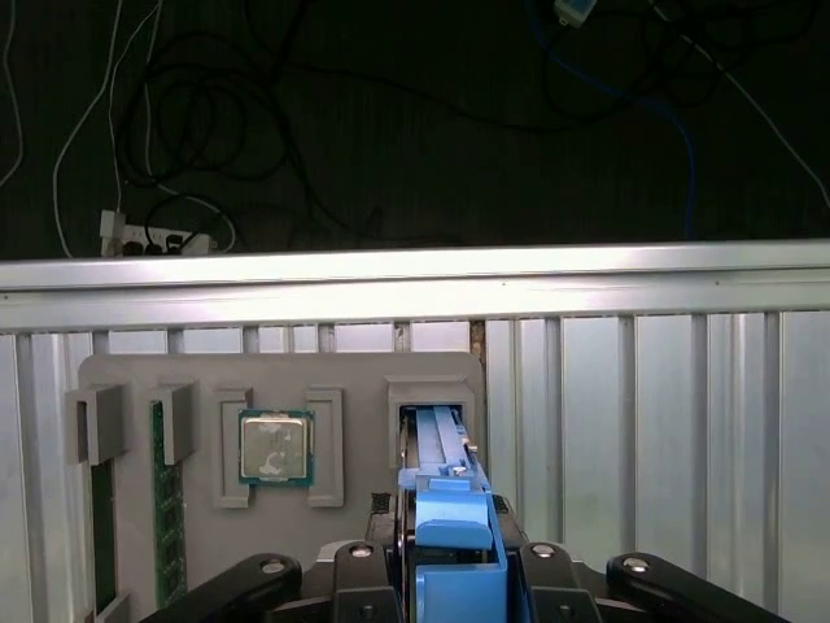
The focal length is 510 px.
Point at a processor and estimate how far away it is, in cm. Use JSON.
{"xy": [274, 448], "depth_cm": 25.2}
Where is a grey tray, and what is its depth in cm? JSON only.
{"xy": [352, 377], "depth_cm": 26.3}
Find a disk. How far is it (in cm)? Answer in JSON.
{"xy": [437, 435], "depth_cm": 19.4}
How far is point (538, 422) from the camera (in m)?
0.28
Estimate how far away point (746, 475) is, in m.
0.28
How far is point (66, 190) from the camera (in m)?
1.09
